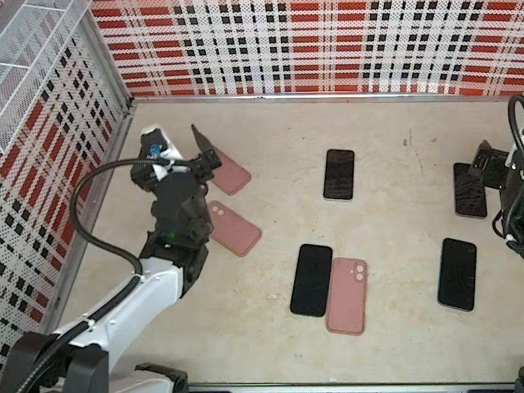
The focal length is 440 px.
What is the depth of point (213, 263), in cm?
93.5
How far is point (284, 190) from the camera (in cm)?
104.6
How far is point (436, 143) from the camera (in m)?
1.138
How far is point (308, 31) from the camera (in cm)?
112.4
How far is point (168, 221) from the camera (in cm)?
60.6
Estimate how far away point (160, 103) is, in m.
1.279
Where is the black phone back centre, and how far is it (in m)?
(339, 166), 1.069 m
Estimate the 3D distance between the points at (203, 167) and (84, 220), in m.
0.493
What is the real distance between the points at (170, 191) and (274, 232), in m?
0.401
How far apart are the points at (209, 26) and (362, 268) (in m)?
0.685
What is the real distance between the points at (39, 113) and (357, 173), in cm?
70.1
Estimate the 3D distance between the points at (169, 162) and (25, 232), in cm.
42.4
